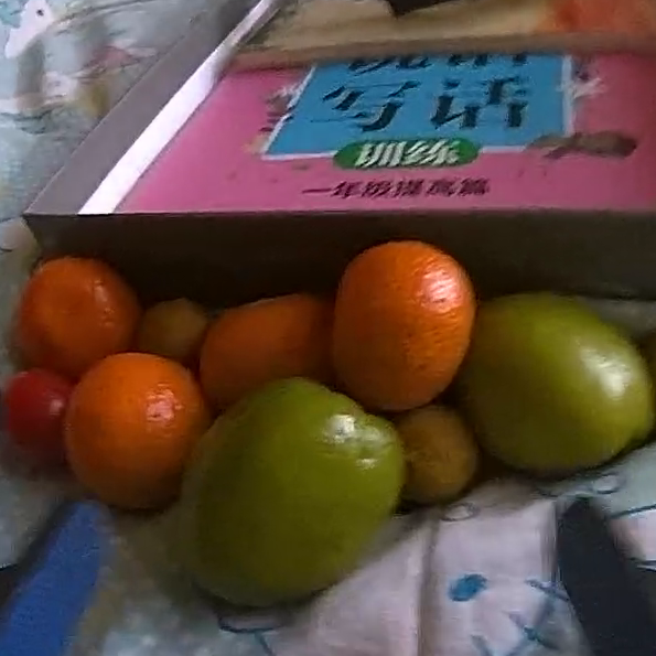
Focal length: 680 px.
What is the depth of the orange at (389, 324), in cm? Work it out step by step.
Real size ≈ 3.0 cm
Edges: (334, 317), (469, 336)
Size in the image = √((469 − 334)² + (336 − 317)²) = 136 px
Depth = focal length × real size / size in the image = 680 × 3.0 / 136 = 15.0 cm
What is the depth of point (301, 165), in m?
0.239
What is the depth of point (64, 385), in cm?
18.0
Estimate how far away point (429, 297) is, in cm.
14.4
